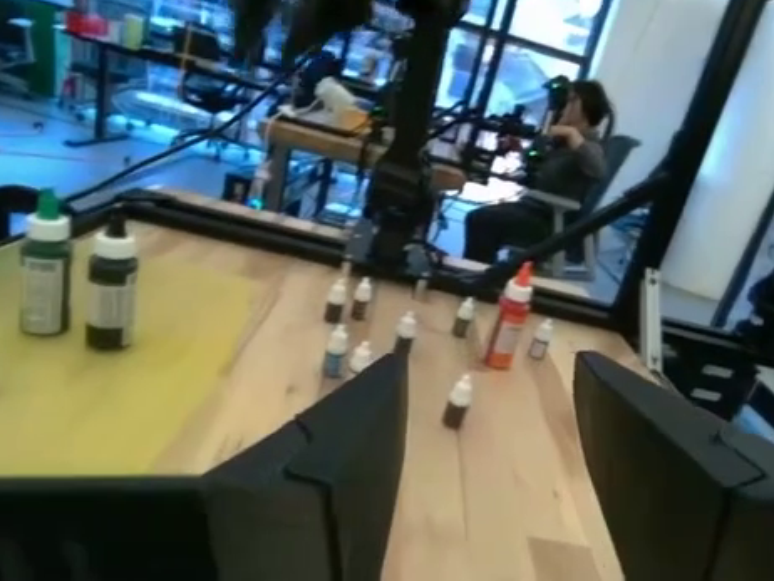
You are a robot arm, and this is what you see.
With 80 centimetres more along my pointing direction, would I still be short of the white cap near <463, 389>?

nope

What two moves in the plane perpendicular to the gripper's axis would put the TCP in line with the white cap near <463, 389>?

right by 0.4 centimetres / down by 18.8 centimetres

